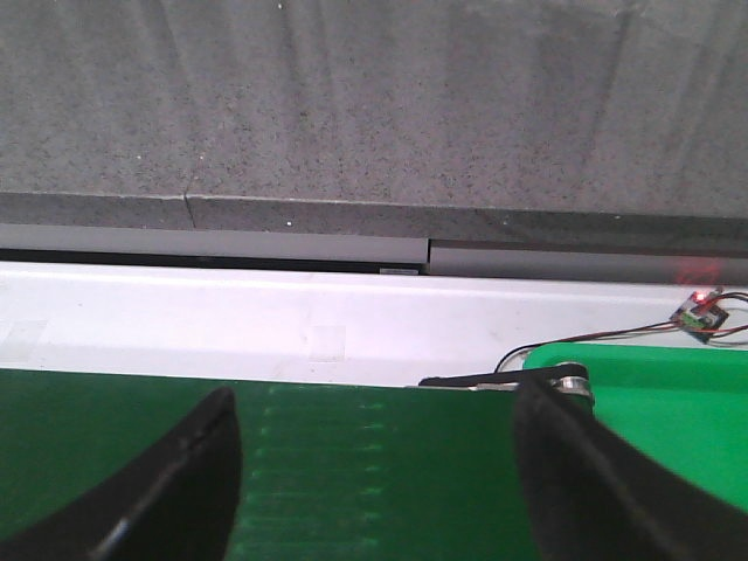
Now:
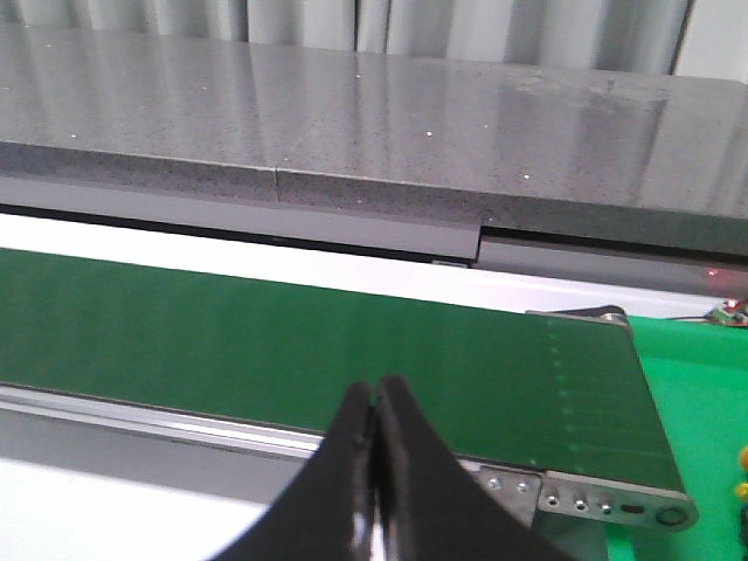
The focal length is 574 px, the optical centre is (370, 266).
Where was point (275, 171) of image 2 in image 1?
[184, 198]
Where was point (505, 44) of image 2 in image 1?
out of view
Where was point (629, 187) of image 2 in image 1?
[592, 179]
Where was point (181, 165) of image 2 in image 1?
[72, 199]
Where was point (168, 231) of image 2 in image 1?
[81, 262]
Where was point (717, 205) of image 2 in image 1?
[690, 197]
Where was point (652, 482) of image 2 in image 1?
out of view
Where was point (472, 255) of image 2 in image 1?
[423, 261]
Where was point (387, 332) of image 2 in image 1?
[323, 446]
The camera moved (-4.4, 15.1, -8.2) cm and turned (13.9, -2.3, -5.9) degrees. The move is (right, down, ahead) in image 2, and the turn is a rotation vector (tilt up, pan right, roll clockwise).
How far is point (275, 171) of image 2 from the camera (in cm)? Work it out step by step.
In image 1: (184, 198)
Lens distortion: small
With the camera's turn undone = (184, 198) rotated by (-13.9, 2.3, 5.9) degrees = (210, 320)
Shift in y = 320 - 171 = 149 px
Pixels from centre = 320 - 266 = 54 px
Depth = (focal length * move down - pixels from centre * move ahead) / shift = (574 * 15.1 - 54 * (-8.2)) / 149 = (8667.4 - (-442.8)) / 149 = 9110.2 / 149 = 61.1 cm
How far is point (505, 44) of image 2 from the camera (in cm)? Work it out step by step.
In image 1: out of view, so can't triangulate
Estimated depth ≈ 110.8 cm
